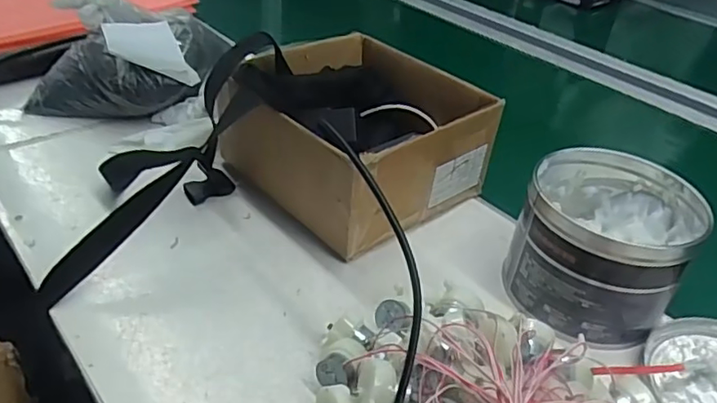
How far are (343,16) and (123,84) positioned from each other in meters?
1.02

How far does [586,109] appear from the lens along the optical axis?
1270 mm

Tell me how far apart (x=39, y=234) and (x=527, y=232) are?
40.5cm

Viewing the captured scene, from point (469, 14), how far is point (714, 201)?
1.655ft

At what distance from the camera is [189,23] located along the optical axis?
664 millimetres

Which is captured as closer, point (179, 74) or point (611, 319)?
point (611, 319)

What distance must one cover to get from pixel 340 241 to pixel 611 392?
0.745 ft

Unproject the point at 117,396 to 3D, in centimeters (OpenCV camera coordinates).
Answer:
(-15.7, 12.6, 37.2)

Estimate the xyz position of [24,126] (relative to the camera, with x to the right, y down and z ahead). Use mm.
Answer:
(-364, -82, 625)

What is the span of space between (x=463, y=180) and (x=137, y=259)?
30.0cm

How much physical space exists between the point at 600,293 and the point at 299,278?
234 millimetres

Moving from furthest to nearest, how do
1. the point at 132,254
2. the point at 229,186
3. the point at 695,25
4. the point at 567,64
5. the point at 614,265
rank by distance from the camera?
the point at 695,25 > the point at 567,64 > the point at 229,186 > the point at 132,254 > the point at 614,265

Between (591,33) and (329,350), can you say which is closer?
(329,350)

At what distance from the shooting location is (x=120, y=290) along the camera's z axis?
17.46 inches

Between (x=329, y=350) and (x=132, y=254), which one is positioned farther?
(x=132, y=254)

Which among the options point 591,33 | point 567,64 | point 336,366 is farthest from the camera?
point 591,33

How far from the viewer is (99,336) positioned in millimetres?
407

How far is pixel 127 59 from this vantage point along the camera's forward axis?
611mm

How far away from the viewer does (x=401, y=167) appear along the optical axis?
46.7 cm

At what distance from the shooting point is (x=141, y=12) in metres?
0.66

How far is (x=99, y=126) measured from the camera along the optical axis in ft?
2.08

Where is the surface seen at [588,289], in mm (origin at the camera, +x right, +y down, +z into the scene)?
(169, 65, 421)

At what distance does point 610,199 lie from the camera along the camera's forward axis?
0.50 metres
